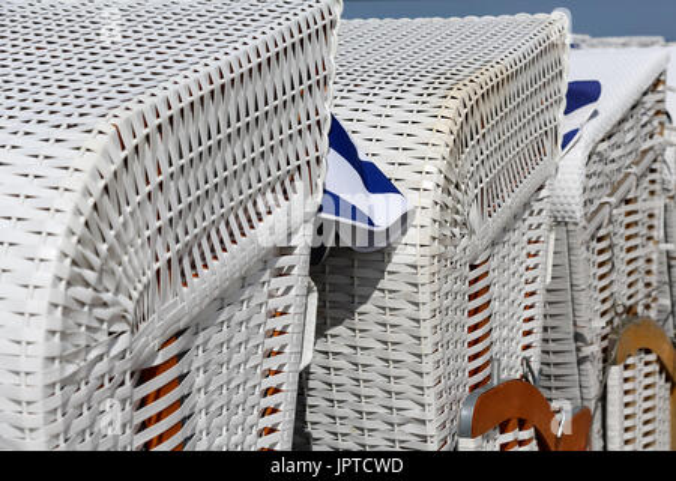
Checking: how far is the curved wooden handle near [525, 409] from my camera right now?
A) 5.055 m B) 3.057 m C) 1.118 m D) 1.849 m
B

